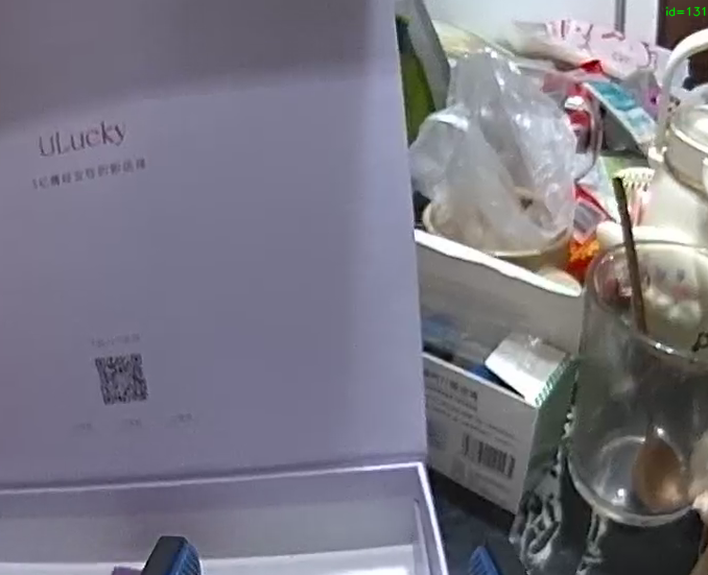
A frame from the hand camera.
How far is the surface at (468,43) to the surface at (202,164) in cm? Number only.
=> 58.9
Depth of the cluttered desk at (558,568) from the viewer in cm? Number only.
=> 25.3
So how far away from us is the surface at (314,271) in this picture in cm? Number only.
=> 22.1
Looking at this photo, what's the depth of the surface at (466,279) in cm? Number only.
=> 26.6
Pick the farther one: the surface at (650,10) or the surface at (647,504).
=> surface at (650,10)
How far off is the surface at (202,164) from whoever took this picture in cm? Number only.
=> 21.3
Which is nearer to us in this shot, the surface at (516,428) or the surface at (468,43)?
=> surface at (516,428)
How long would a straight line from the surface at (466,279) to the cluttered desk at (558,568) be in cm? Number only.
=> 13.3
